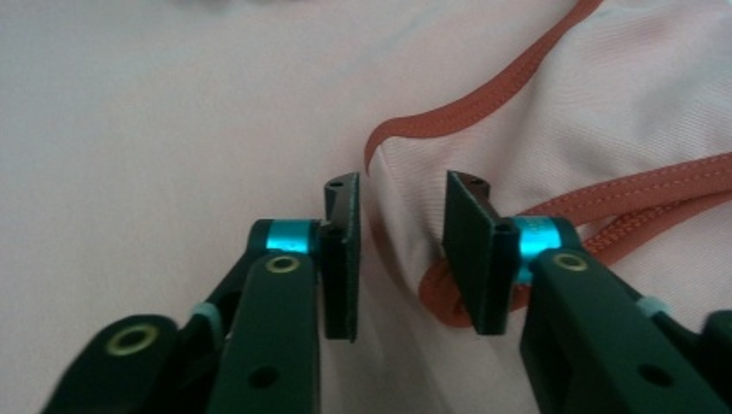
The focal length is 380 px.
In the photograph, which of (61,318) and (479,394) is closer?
(479,394)

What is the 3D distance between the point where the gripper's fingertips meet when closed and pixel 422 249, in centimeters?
1.5

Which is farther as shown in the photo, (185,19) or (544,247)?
(185,19)

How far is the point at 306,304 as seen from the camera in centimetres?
6.0

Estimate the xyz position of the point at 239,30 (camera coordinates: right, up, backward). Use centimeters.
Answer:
(-5.7, 7.9, -16.8)

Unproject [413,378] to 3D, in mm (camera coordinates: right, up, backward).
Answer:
(11, -41, -88)

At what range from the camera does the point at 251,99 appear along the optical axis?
0.479 feet

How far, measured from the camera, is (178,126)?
0.469 feet

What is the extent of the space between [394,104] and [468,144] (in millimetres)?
34

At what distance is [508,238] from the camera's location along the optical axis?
0.075 m

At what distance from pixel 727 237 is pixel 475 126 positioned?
2.90 inches

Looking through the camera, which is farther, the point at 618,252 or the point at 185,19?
the point at 185,19

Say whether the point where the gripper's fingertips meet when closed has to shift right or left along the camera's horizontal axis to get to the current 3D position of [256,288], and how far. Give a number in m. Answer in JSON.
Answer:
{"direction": "left", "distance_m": 0.027}

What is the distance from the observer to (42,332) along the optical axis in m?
0.110

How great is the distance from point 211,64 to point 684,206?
171 millimetres

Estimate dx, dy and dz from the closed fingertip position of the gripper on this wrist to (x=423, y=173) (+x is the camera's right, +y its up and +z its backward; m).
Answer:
(0.009, 0.017, -0.001)

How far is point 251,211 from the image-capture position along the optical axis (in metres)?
0.123

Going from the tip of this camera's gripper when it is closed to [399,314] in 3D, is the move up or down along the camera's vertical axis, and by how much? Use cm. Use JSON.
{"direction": "down", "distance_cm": 2.1}

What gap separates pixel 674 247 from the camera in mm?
99

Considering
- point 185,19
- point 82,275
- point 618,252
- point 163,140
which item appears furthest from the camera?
point 185,19

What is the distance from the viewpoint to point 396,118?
0.127 metres

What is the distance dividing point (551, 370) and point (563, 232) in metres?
0.028

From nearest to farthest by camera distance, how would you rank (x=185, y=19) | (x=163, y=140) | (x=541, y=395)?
(x=541, y=395), (x=163, y=140), (x=185, y=19)

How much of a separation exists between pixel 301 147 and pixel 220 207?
0.034 meters

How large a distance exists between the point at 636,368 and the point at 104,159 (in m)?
0.165

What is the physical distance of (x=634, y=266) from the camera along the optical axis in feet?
0.320

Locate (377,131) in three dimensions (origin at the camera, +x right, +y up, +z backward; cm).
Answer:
(0.4, 2.4, -12.1)
